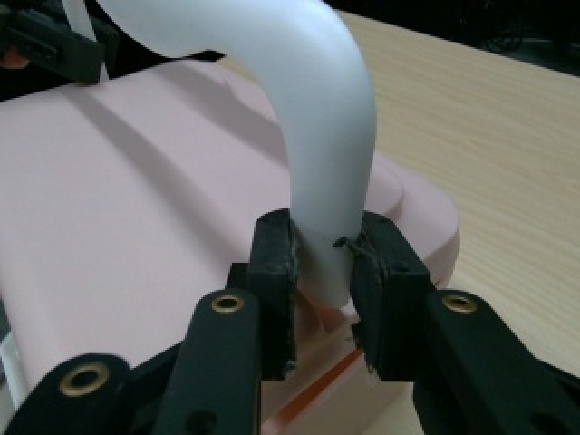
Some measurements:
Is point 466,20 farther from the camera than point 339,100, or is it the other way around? Point 466,20.
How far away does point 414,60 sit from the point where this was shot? About 20.2 inches.
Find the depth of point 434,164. About 15.0 inches.
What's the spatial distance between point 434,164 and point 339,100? About 13.1 inches.
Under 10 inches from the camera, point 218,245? Yes.
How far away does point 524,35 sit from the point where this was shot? About 65.8 inches.
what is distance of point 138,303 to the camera About 3.8 inches.
